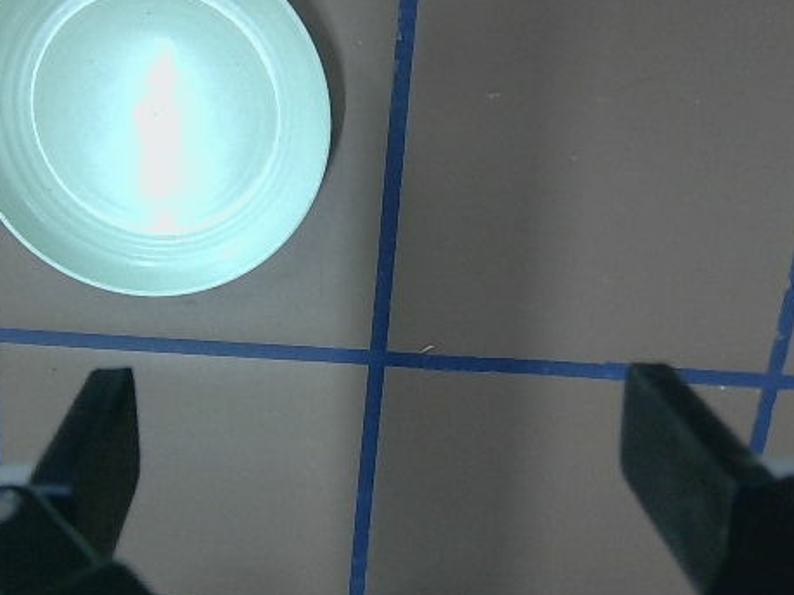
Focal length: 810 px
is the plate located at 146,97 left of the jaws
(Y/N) Y
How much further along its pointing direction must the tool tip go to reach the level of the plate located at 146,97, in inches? 11.7 in
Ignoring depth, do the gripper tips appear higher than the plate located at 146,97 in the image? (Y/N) N
